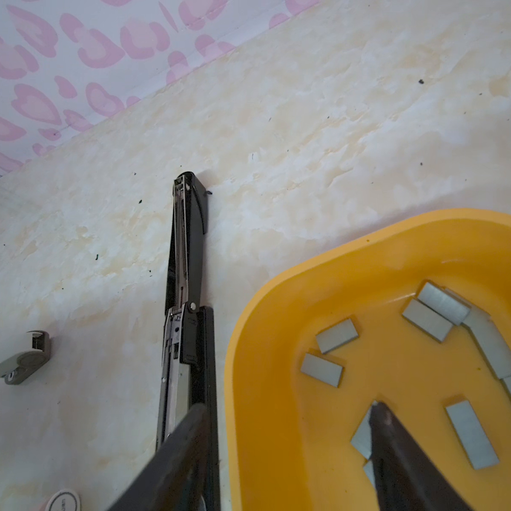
If the image were rotated a full 360 degrees, which side would the small white stapler at pixel (14, 360) be on, left or right? -> left
If an object sitting exactly at the photo's centre swapped places with the small white stapler at pixel (14, 360), which way would the small white stapler at pixel (14, 360) move, right or left? -> right
